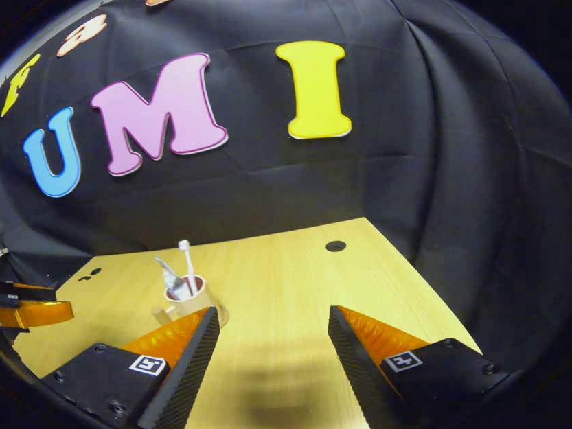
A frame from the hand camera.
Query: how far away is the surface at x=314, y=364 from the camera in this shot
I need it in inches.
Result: I'd say 9.3 in.
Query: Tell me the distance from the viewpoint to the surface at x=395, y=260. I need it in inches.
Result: About 17.6 in from the camera.
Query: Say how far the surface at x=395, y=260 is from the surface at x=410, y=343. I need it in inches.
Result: They're about 16.2 in apart.
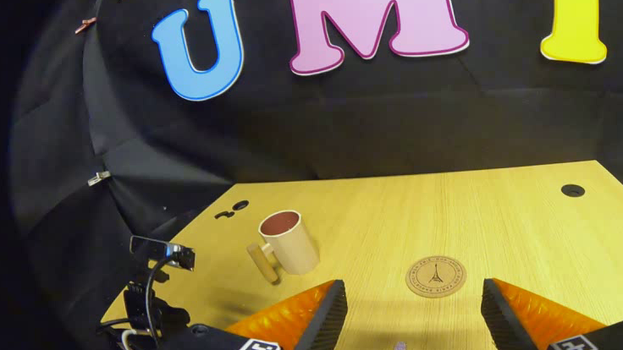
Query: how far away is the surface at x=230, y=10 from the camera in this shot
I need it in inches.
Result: I'd say 19.4 in.
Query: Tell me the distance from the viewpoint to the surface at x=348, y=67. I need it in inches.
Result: About 20.1 in from the camera.
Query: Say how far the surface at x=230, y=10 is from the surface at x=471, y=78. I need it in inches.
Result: They're about 21.8 in apart.
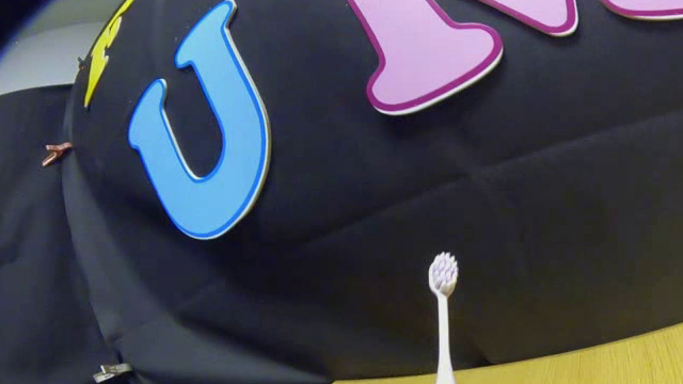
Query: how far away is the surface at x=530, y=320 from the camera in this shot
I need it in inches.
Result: I'd say 11.4 in.
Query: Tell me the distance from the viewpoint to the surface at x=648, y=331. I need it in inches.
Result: About 8.5 in from the camera.
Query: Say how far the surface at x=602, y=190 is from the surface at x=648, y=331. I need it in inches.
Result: They're about 7.4 in apart.
